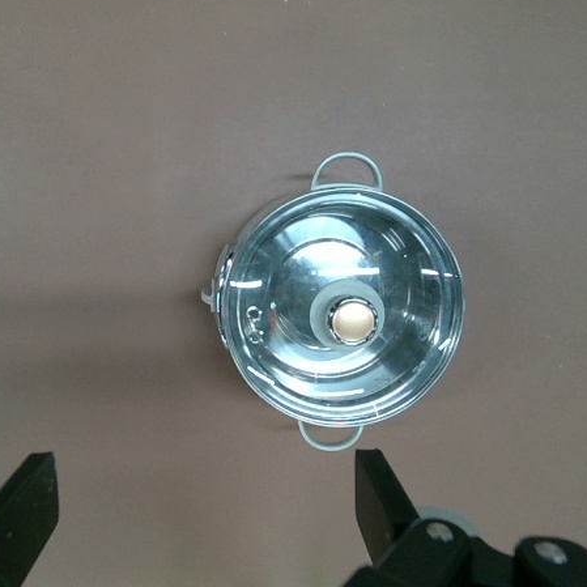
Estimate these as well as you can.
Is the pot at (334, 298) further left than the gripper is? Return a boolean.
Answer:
false
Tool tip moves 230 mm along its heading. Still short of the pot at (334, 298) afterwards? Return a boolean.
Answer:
true
